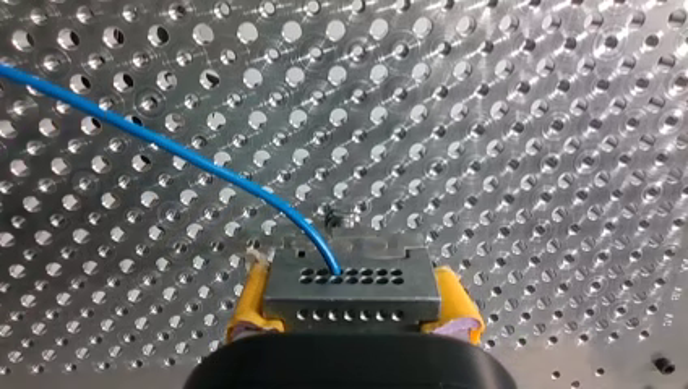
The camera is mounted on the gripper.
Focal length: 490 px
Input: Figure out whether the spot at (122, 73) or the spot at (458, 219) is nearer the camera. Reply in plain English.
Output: Between the spot at (122, 73) and the spot at (458, 219), the nearer to the camera turns out to be the spot at (122, 73).
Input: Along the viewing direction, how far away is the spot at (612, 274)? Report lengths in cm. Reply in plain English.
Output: The camera's distance to the spot at (612, 274) comes out to 29 cm.
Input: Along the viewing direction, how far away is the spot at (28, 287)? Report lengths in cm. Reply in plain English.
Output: The spot at (28, 287) is at a depth of 28 cm.
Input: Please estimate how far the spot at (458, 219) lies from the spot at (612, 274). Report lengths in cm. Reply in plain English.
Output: Going straight from the spot at (458, 219) to the spot at (612, 274) covers 10 cm.
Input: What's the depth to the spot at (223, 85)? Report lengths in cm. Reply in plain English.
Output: The estimated depth of the spot at (223, 85) from the camera is 23 cm.
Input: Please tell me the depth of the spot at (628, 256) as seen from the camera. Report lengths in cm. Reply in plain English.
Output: From the lens, the spot at (628, 256) is about 29 cm away.
